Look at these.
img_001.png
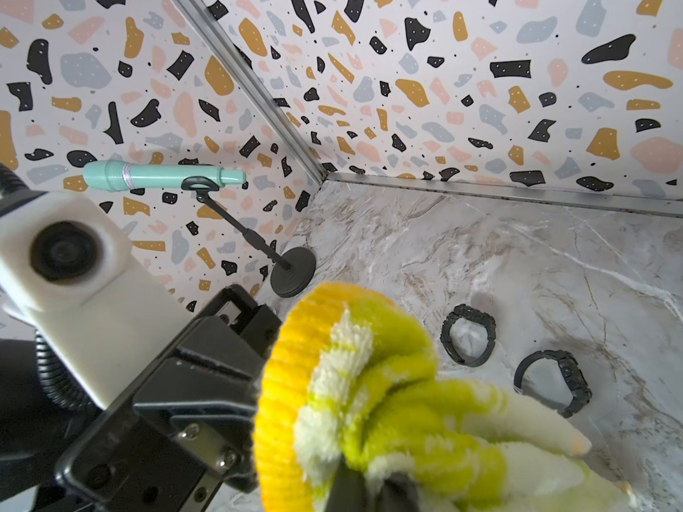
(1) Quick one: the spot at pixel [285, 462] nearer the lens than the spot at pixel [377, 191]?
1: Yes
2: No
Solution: 1: Yes
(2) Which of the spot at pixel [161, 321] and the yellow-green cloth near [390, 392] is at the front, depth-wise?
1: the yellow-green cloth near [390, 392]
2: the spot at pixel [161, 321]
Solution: 1: the yellow-green cloth near [390, 392]
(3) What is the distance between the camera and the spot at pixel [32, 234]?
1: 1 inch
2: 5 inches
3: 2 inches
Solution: 2: 5 inches
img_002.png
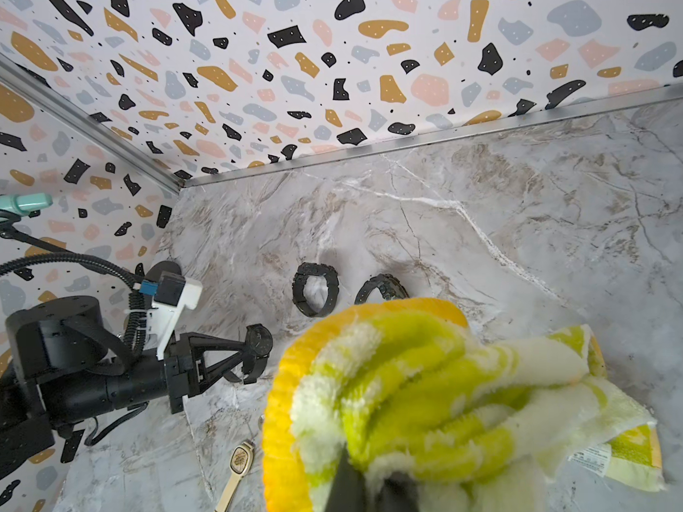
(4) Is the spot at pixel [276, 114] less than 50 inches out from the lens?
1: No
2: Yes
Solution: 2: Yes
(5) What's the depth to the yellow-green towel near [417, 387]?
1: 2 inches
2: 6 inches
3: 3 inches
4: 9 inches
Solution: 3: 3 inches
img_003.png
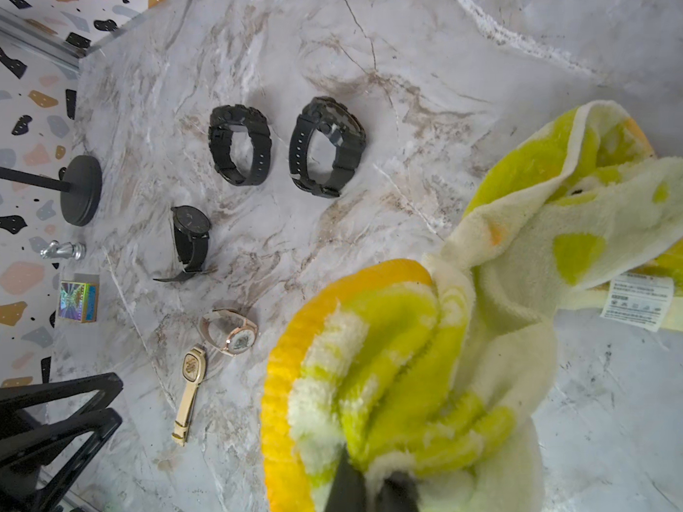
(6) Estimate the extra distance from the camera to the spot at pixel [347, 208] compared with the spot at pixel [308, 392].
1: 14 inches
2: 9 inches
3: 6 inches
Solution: 2: 9 inches
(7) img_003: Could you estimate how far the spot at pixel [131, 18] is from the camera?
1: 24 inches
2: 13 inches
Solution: 1: 24 inches
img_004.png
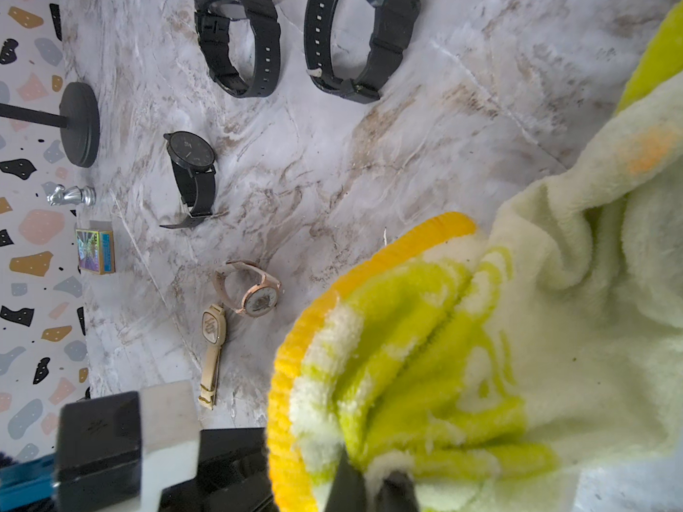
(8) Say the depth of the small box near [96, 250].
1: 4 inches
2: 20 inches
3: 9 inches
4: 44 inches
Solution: 2: 20 inches
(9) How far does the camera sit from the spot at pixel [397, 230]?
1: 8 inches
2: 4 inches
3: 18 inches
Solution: 1: 8 inches
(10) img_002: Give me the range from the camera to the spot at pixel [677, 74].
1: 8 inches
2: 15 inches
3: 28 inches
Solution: 2: 15 inches
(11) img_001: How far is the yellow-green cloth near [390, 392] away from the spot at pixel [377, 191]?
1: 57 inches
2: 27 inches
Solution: 2: 27 inches
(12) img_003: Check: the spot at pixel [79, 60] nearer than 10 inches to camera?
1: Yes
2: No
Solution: 2: No
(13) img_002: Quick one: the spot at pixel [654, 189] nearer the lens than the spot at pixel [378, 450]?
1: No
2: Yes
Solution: 1: No
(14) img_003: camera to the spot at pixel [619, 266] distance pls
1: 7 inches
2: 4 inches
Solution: 1: 7 inches
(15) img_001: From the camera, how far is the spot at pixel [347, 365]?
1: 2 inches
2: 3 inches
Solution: 2: 3 inches
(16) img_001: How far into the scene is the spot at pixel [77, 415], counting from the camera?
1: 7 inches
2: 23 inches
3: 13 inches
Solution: 1: 7 inches
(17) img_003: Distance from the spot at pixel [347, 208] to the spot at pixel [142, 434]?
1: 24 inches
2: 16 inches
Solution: 2: 16 inches
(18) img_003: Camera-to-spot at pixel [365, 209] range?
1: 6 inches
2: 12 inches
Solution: 2: 12 inches
